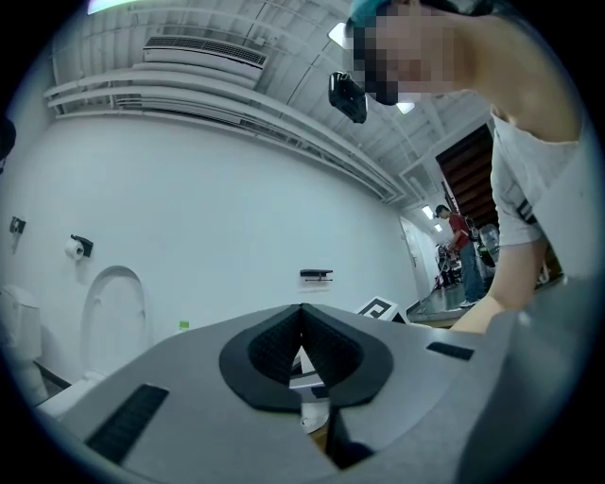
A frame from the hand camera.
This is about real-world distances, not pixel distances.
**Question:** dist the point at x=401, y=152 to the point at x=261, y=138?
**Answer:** around 213.7 cm

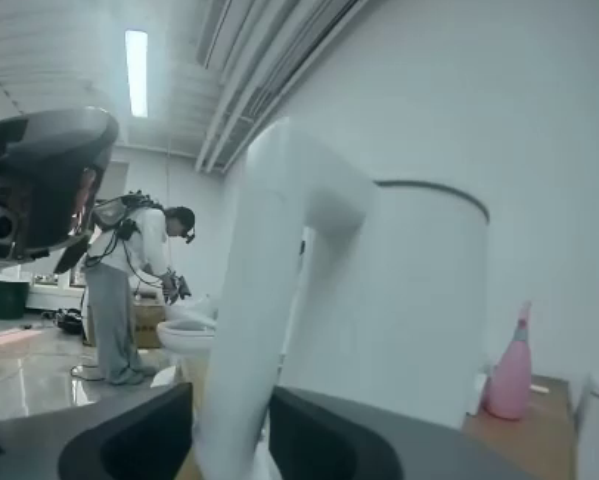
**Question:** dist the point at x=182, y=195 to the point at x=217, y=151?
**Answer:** around 89.3 cm

